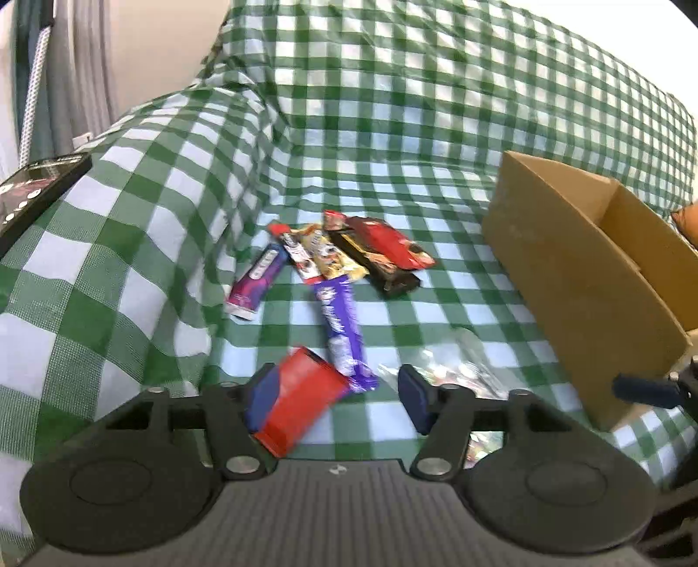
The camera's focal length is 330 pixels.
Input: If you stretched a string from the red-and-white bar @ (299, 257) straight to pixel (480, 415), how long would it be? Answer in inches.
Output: 12 inches
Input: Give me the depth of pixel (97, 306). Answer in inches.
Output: 5 inches
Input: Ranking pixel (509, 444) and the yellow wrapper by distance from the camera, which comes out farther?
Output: The yellow wrapper
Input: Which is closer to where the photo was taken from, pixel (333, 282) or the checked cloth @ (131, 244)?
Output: The checked cloth @ (131, 244)
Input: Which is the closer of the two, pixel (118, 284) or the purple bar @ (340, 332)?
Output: Pixel (118, 284)
